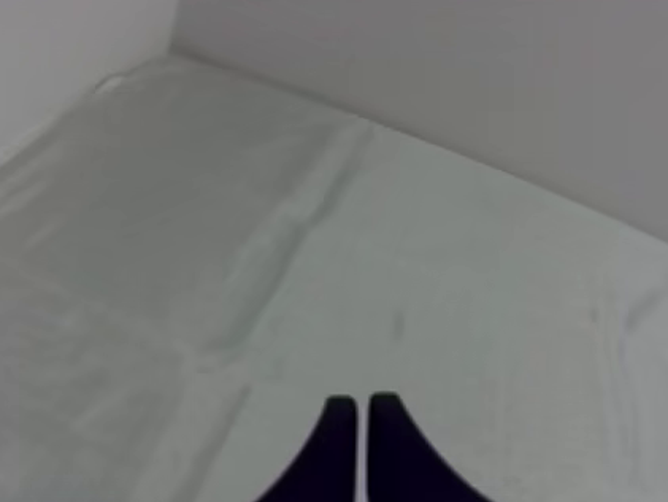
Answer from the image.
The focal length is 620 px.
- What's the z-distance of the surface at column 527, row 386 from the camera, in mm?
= 382
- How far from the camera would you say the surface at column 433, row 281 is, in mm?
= 446
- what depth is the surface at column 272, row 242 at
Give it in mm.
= 441
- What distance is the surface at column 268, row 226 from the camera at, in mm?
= 454
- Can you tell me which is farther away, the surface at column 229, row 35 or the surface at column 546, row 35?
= surface at column 229, row 35
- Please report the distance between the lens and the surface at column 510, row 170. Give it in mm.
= 607
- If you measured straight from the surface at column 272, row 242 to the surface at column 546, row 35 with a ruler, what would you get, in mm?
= 327
